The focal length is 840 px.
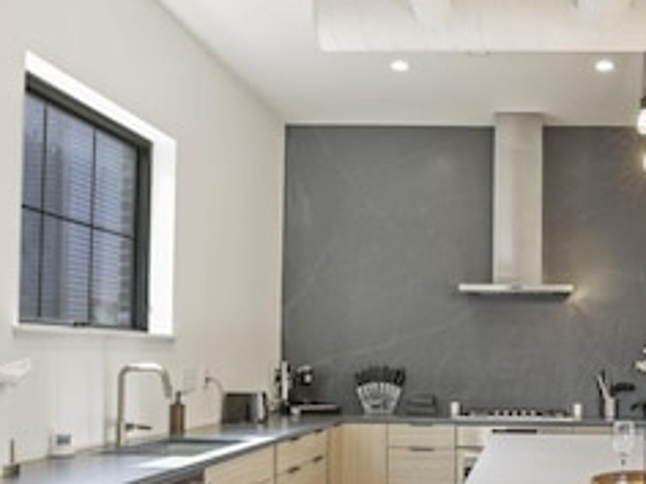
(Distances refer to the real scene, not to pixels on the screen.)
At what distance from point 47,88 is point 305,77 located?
6.00ft

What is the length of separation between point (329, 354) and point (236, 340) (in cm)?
93

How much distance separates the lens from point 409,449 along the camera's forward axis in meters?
5.23

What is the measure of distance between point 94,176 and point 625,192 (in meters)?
3.45

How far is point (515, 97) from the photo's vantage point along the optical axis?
533 centimetres

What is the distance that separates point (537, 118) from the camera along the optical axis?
18.4ft

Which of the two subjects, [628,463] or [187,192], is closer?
[628,463]

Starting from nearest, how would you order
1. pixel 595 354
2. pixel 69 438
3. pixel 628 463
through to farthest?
pixel 628 463
pixel 69 438
pixel 595 354

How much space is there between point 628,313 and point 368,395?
1.91m

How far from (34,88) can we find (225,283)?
174cm

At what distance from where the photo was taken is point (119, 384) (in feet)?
12.5

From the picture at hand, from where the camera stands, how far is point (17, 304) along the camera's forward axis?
131 inches

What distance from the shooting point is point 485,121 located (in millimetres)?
5907

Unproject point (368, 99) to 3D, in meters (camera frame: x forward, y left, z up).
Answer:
(5.64, -0.33, 0.89)

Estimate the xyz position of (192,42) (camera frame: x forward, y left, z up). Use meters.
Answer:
(4.81, 0.61, 1.00)

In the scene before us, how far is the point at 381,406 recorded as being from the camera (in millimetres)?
5765

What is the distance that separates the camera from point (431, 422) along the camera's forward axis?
17.1 ft

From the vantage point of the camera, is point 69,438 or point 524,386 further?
point 524,386

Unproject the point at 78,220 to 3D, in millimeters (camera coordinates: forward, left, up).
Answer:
(4029, 1017, 65)

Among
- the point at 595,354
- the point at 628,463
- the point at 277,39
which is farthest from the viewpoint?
the point at 595,354

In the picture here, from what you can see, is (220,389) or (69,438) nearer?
(69,438)

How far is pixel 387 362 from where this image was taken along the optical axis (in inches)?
233

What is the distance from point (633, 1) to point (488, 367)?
2972mm
